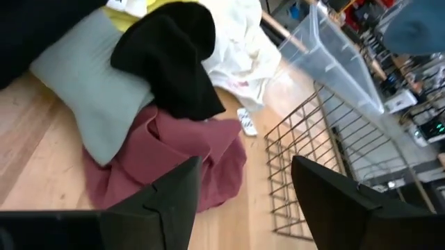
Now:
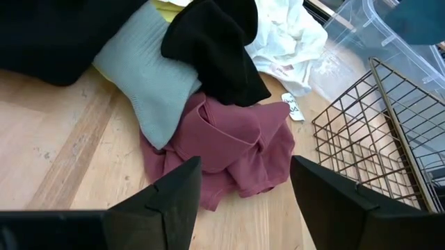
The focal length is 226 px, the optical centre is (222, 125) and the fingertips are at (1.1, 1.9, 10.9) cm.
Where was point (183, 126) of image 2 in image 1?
[130, 141]
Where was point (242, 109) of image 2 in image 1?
[194, 124]
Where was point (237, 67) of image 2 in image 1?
[189, 83]
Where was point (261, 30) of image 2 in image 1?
[218, 47]
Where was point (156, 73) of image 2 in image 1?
[103, 85]
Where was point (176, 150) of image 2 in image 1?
[123, 166]
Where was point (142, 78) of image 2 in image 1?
[88, 89]
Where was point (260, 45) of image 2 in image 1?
[217, 61]
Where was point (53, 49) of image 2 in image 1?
out of view
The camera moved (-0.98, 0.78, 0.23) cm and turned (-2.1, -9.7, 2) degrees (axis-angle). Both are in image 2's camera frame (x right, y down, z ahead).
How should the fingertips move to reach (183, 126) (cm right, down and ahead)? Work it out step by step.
Same point in image 1: (130, 141)
Lens distortion: small
Corrected for the turn = (130, 141) rotated by (2.1, 9.7, -2) degrees = (173, 134)
Parallax in x = 173 - 183 = -10 px
Pixels from centre = 173 - 222 = -49 px
Depth = (focal length × move right - pixels from centre × move ahead) / parallax = (226 × (-0.98) - (-49) × 0.23) / (-10) = (-221.48 - (-11.27)) / (-10) = -210.21 / (-10) = 21.0 cm
Right of the camera = (x - centre x) × depth / focal length = (183 - 222) × 21.0 / 226 = -3.6 cm
Down from the camera = (y - centre y) × depth / focal length = (126 - 125) × 21.0 / 226 = 0.1 cm
Offset = (right, down, depth) - fingertips = (-3.6, 0.1, 21.0) - (1.1, 1.9, 10.9) = (-4.7, -1.8, 10.1) cm
Between the fingers? no
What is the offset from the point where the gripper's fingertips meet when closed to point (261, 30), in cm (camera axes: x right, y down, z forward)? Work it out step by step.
Same point in image 1: (218, 47)
Lens distortion: small
Corrected for the turn = (218, 47) rotated by (2.1, 9.7, -2) degrees = (254, 36)
Parallax in x = 254 - 261 = -7 px, too small to triangulate
Estimated depth ≈ 31.6 cm
Right of the camera = (x - centre x) × depth / focal length = (261 - 222) × 31.6 / 226 = 5.5 cm
Down from the camera = (y - centre y) × depth / focal length = (30 - 125) × 31.6 / 226 = -13.3 cm
Offset = (right, down, depth) - fingertips = (5.5, -13.3, 31.6) - (1.1, 1.9, 10.9) = (4.4, -15.2, 20.7) cm
Between the fingers? no
